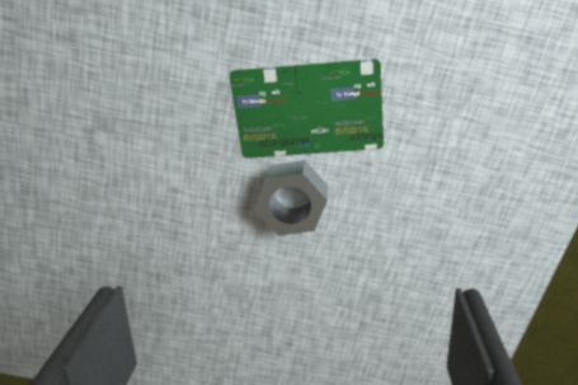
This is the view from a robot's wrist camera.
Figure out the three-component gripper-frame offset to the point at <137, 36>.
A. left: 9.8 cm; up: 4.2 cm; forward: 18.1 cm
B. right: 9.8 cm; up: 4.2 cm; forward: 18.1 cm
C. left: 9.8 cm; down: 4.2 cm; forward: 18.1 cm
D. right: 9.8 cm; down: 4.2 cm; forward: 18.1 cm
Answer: A.
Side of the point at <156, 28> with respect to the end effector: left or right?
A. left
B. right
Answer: A.
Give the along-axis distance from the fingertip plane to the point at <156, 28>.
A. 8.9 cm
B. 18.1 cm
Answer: B.
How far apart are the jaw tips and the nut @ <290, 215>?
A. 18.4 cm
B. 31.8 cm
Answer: A.
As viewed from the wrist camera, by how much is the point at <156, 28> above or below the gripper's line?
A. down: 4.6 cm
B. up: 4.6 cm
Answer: B.
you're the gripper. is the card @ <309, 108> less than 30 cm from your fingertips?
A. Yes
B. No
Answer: A.
